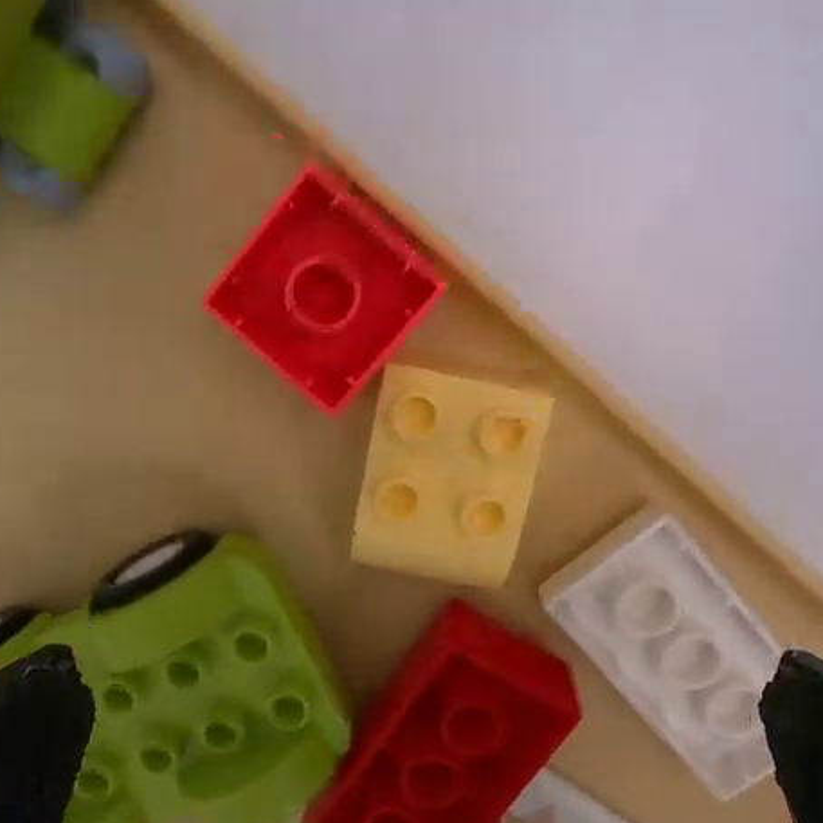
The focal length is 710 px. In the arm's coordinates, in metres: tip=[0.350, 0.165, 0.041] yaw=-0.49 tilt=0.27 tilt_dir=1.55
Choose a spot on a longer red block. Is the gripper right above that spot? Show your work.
Longer red block: pixel (451, 739)
Where the gripper would land: (451, 561)
Error right in the image ≈ 0.000 m
Error up in the image ≈ -0.038 m
Image right, in the arm's axes = (cos(yaw), sin(yaw)) = (cos(-0.49), sin(-0.49)) = (0.882, -0.471)
Image up, in the arm's axes = (-sin(yaw), cos(yaw)) = (0.471, 0.882)
Move = error right × image right + error up × image up = 0.000 × (0.882, -0.471) + (-0.038) × (0.471, 0.882) = (-0.018, -0.034) m
Goal = tip + move = (0.350, 0.165) + (-0.018, -0.034) = (0.332, 0.131) m
Distance to move = √((-0.018)² + (-0.034)²) = 0.038 m
Lined up (within 0.02 m)? 0.038 ≥ 0.02, so no
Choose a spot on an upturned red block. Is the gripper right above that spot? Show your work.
Upturned red block: pixel (326, 290)
Where the gripper would land: (451, 561)
Error right in the image ≈ -0.022 m
Error up in the image ≈ 0.053 m
Image right, in the arm's axes = (cos(yaw), sin(yaw)) = (cos(-0.49), sin(-0.49)) = (0.882, -0.471)
Image up, in the arm's axes = (-sin(yaw), cos(yaw)) = (0.471, 0.882)
Move = error right × image right + error up × image up = -0.022 × (0.882, -0.471) + 0.053 × (0.471, 0.882) = (0.006, 0.057) m
Goal = tip + move = (0.350, 0.165) + (0.006, 0.057) = (0.356, 0.222) m
Distance to move = √(0.006² + 0.057²) = 0.057 m
Lined up (within 0.02 m)? 0.057 ≥ 0.02, so no
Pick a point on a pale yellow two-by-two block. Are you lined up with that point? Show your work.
Pale yellow two-by-two block: pixel (451, 474)
Where the gripper would land: (451, 561)
Error right in the image ≈ 0.000 m
Error up in the image ≈ 0.018 m
Image right, in the arm's axes = (cos(yaw), sin(yaw)) = (cos(-0.49), sin(-0.49)) = (0.882, -0.471)
Image up, in the arm's axes = (-sin(yaw), cos(yaw)) = (0.471, 0.882)
Move = error right × image right + error up × image up = 0.000 × (0.882, -0.471) + 0.018 × (0.471, 0.882) = (0.008, 0.016) m
Goal = tip + move = (0.350, 0.165) + (0.008, 0.016) = (0.358, 0.181) m
Distance to move = √(0.008² + 0.016²) = 0.018 m
Lined up (within 0.02 m)? 0.018 < 0.02, so yes
